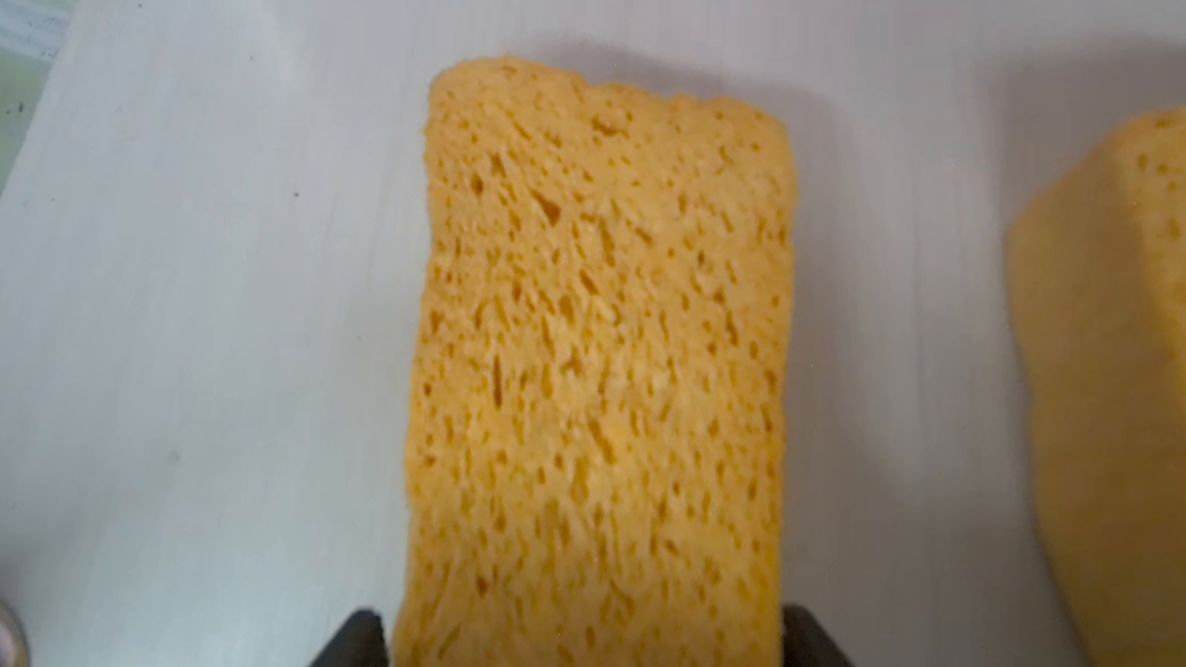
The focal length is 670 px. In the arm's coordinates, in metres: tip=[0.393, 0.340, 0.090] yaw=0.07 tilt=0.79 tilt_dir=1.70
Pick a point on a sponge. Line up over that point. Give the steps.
Sponge: pixel (585, 648)
Where the gripper would land: (569, 646)
Gap right in the picture ≈ 0.003 m
Gap up in the picture ≈ 0.004 m
Picture right, in the arm's axes = (cos(yaw), sin(yaw)) = (cos(0.07), sin(0.07)) = (0.998, 0.070)
Picture up, in the arm's axes = (-sin(yaw), cos(yaw)) = (-0.070, 0.998)
Move = gap right × picture right + gap up × picture up = 0.003 × (0.998, 0.070) + 0.004 × (-0.070, 0.998) = (0.003, 0.004) m
Goal = tip + move = (0.393, 0.340) + (0.003, 0.004) = (0.396, 0.344) m
Length of the move = √(0.003² + 0.004²) = 0.005 m
Lined up before the move (within 0.02 m)? 0.005 < 0.02, so yes
